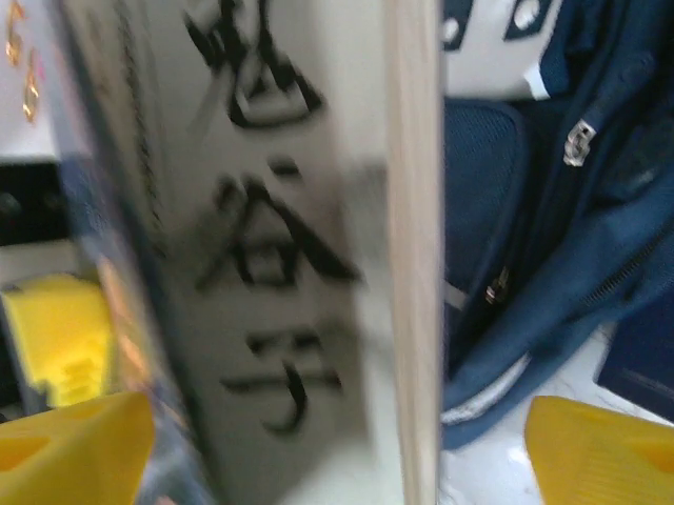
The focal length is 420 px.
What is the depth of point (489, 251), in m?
0.204
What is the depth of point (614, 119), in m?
0.165
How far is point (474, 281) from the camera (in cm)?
20.8
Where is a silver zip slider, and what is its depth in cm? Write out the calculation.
Location: (576, 147)
Endpoints: (570, 165), (586, 123)
Size in the image = √((586 − 570)² + (165 − 123)²) = 45 px
Real size ≈ 1.8 cm
Depth = focal length × real size ÷ size in the image = 420 × 1.8 ÷ 45 = 16.8 cm
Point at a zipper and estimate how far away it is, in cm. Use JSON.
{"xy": [626, 83], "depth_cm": 16.4}
